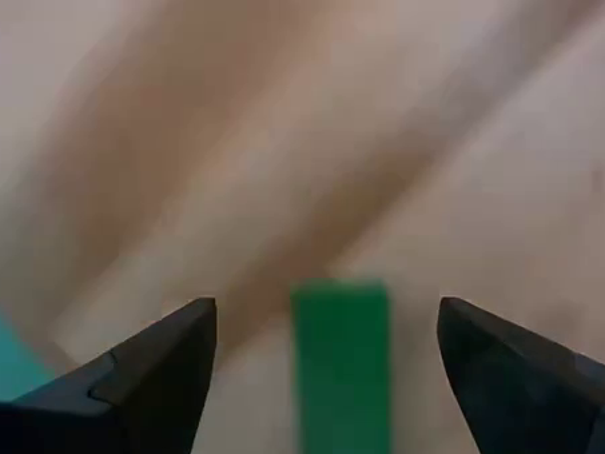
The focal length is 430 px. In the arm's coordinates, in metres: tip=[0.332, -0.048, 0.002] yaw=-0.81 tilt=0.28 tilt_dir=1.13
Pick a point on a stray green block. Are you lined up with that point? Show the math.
Stray green block: pixel (338, 307)
Going straight down, the gripper lands at: (334, 304)
Gap right in the picture ~ 0.001 m
Gap up in the picture ~ -0.001 m
Picture right, in the arm's axes = (cos(yaw), sin(yaw)) = (cos(-0.81), sin(-0.81)) = (0.689, -0.724)
Picture up, in the arm's axes = (-sin(yaw), cos(yaw)) = (0.724, 0.689)
Move = gap right * picture right + gap up * picture up = 0.001 * (0.689, -0.724) + (-0.001) * (0.724, 0.689) = (0.000, -0.001) m
Target = tip + move = (0.332, -0.048) + (0.000, -0.001) = (0.332, -0.049) m
Length of the move = sqrt(0.000**2 + (-0.001)**2) = 0.001 m
Lined up (within 0.02 m)? 0.001 < 0.02, so yes
